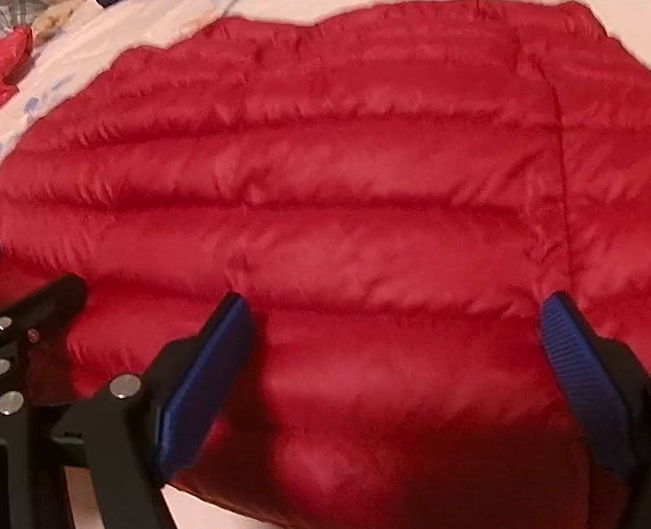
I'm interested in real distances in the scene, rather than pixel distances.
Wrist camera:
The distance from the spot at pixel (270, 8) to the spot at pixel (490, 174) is 432 mm.
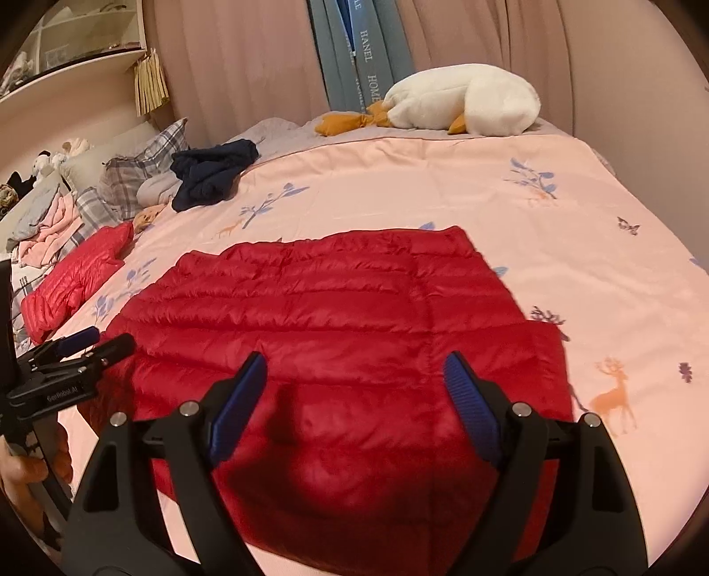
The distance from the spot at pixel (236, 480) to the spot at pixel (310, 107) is 1534 mm.
